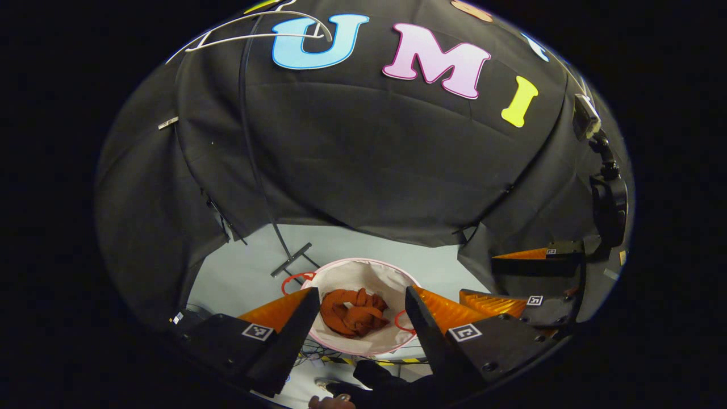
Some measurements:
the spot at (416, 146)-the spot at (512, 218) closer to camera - the spot at (416, 146)
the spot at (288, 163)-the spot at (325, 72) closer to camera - the spot at (325, 72)
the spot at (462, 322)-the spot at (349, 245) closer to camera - the spot at (462, 322)
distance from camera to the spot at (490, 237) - 0.951 metres
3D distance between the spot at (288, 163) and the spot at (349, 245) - 0.658 metres
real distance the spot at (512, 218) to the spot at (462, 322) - 1.081 metres
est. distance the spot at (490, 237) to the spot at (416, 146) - 0.845 metres
